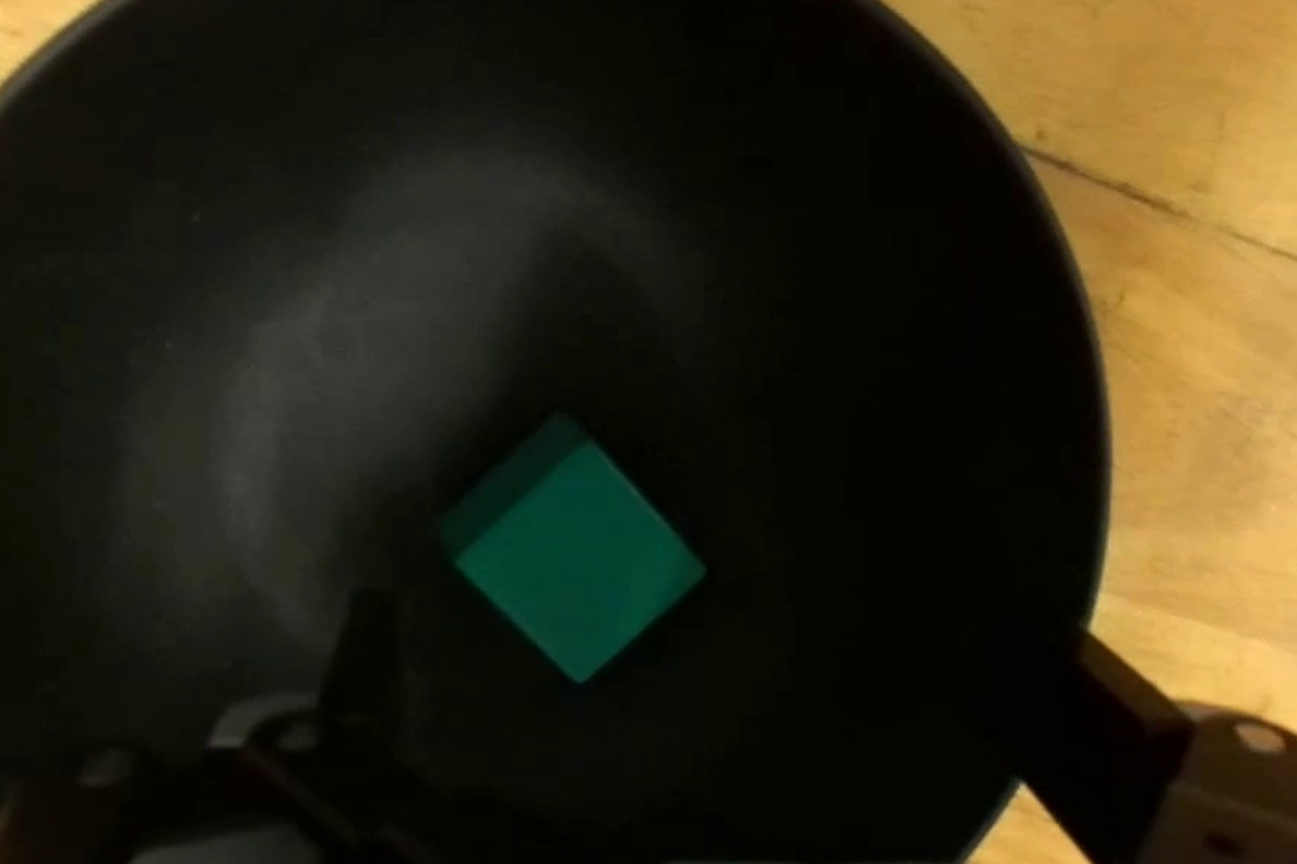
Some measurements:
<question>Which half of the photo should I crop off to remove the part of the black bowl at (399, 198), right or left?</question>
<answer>left</answer>
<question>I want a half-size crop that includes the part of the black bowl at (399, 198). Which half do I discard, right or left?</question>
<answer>right</answer>
